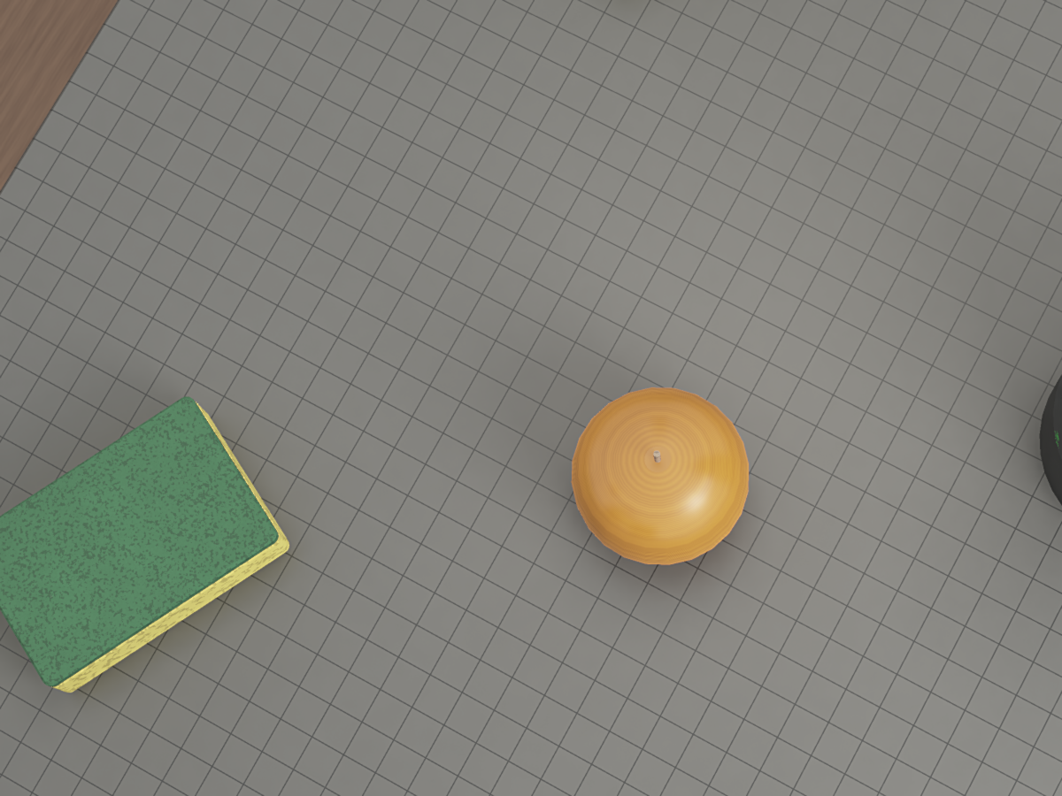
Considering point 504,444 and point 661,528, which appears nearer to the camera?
point 661,528

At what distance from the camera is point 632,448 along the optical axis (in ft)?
2.77

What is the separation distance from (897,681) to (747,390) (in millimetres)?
129

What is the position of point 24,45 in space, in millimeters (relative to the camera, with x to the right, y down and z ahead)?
(-395, -275, 1771)

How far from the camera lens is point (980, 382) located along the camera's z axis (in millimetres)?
900

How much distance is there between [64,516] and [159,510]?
3.8 cm

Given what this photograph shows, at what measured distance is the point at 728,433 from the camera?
855 millimetres

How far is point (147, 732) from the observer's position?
0.90 metres

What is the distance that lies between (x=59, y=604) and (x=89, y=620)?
0.01 meters

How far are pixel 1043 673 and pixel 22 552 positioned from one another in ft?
1.31

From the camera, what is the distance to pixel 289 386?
3.031 feet

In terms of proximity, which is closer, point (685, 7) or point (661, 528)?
point (661, 528)

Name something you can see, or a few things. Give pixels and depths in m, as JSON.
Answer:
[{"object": "sponge", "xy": [130, 545], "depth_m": 0.885}]

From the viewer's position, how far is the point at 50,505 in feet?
2.92

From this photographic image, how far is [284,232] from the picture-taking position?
939 mm

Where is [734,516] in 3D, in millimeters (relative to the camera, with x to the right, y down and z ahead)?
(77, 45, 858)

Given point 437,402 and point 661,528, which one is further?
point 437,402

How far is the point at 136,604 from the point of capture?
87.9 cm
